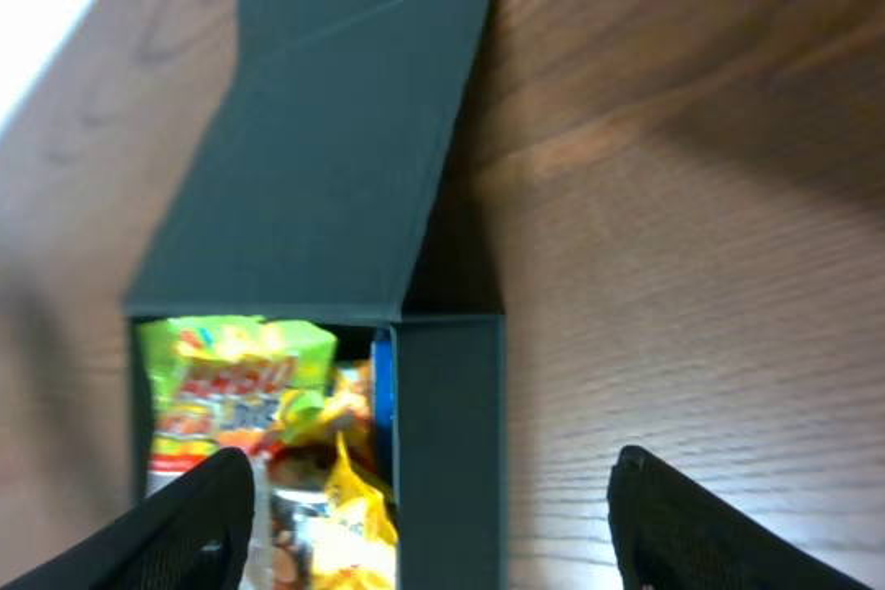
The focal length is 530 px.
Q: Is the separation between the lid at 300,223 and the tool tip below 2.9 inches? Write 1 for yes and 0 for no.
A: 0
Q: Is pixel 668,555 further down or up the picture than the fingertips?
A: down
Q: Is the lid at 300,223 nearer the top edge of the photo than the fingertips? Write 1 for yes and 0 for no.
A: 1
